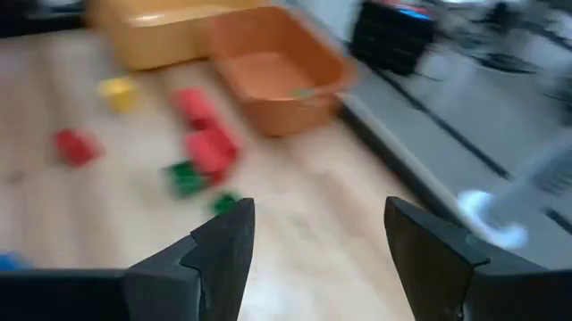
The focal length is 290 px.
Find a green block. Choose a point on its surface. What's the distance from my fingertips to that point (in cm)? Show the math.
Where the fingertips would meet: at (319, 211), depth ≈ 10.9 cm
Green block: at (188, 181), depth ≈ 31.1 cm
Ahead = object depth - fingertip depth = 31.1 - 10.9 = 20.2 cm
Right of the fingertips ≈ -12.2 cm
Down from the fingertips ≈ 0.3 cm
Total distance = sqrt(ahead^2 + right^2 + down^2) = sqrt(20.2^2 + (-12.2)^2 + 0.3^2) = 23.6 cm
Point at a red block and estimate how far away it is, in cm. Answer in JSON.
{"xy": [76, 146], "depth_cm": 31.7}
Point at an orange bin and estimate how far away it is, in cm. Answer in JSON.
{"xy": [284, 72], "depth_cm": 47.3}
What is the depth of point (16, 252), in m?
0.263
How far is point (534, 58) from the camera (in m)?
2.489
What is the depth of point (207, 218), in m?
0.310
